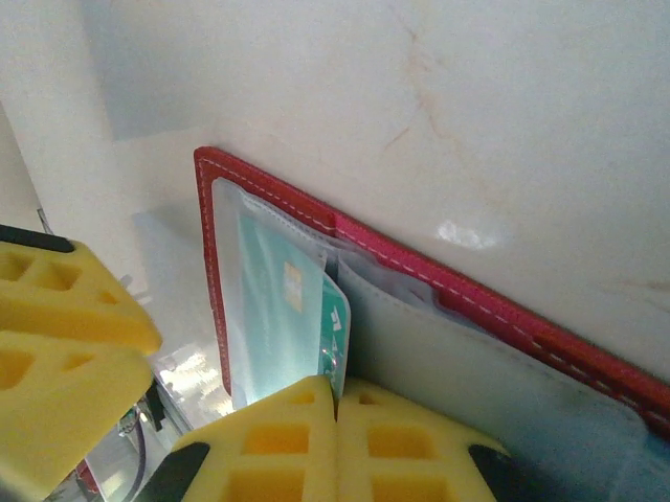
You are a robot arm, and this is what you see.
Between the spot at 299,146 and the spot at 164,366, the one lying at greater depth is the spot at 164,366.
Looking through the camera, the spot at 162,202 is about 16.7 cm away.
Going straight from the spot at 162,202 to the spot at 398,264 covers 12.4 cm.
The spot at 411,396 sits 8.2 cm from the camera.
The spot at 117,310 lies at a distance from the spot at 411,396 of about 8.2 cm.
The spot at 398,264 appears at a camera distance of 7.6 cm.
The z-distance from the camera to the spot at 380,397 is 8.0 cm.
